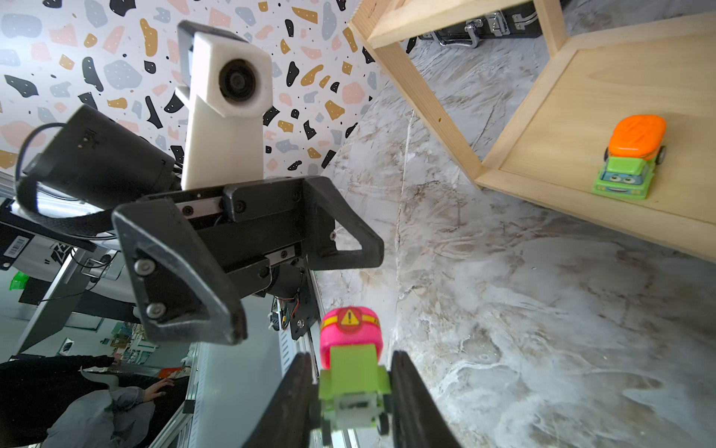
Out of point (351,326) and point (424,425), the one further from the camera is point (351,326).
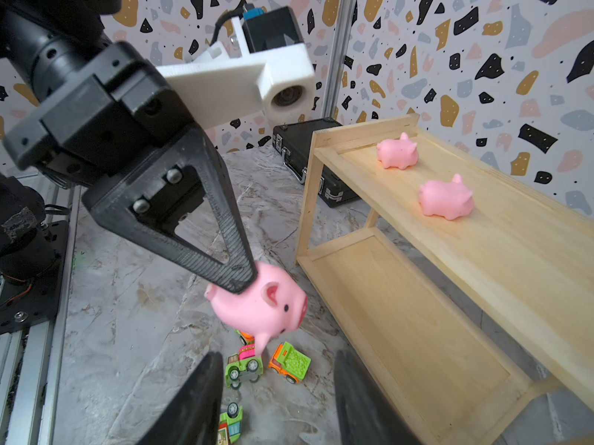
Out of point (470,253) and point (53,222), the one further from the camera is point (53,222).
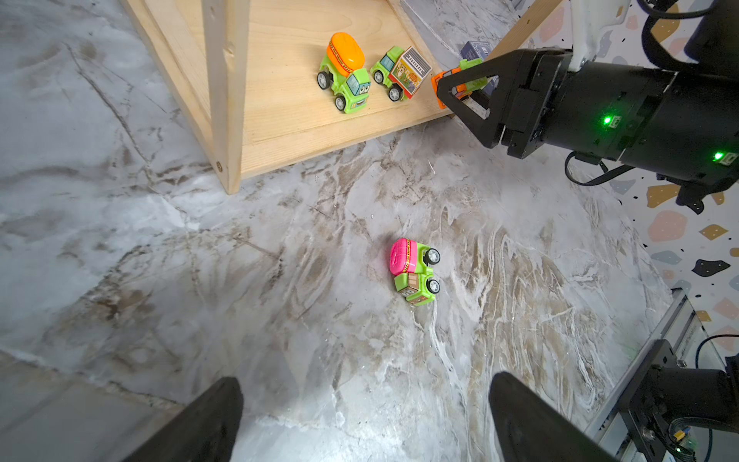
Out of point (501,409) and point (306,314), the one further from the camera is point (306,314).
